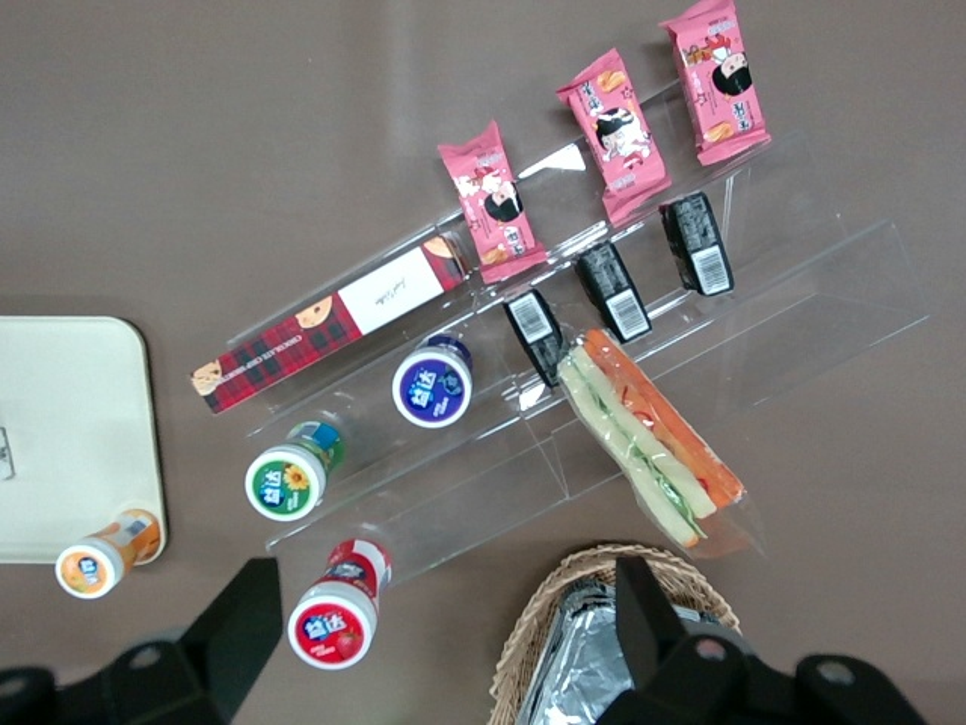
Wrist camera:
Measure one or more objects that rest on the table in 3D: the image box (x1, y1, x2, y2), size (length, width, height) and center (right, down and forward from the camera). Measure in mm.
white plastic container: [245, 421, 344, 521]; [58, 53, 169]; [-142, 73, 508] mm
white plastic container: [54, 509, 163, 600]; [59, 55, 87]; [-365, 185, 580] mm

